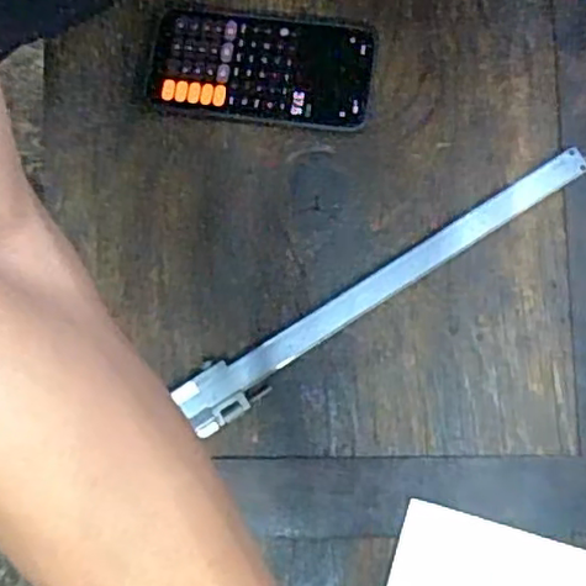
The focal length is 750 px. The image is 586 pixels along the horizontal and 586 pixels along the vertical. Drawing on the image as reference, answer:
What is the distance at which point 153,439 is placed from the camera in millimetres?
260

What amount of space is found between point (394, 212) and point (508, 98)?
12.5 cm

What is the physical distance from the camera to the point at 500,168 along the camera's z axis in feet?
1.76

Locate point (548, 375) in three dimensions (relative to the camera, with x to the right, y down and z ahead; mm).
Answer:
(181, 57, 522)

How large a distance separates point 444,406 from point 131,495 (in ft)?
1.04

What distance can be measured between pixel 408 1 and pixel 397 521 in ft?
1.23

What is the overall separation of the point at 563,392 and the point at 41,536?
1.258ft

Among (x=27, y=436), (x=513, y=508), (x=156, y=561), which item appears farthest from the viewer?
(x=513, y=508)

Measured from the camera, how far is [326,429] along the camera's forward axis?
0.53m

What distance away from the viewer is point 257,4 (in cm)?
55.9

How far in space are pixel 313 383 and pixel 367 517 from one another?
3.80 inches

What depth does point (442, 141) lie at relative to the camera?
0.54 meters

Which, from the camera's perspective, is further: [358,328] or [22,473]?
[358,328]

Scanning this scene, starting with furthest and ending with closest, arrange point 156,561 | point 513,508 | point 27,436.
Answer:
point 513,508
point 156,561
point 27,436

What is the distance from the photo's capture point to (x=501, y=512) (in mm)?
511

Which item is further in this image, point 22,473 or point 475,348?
point 475,348

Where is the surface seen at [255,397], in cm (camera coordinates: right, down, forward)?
(-2.3, 7.1, 53.3)

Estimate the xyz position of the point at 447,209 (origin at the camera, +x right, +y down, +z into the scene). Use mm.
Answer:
(113, -62, 535)

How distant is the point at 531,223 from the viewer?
532mm

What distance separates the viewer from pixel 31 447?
0.759 feet

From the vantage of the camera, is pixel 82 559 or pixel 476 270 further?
pixel 476 270

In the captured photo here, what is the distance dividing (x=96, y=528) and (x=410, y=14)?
0.44 m

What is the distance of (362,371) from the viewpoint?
531 mm
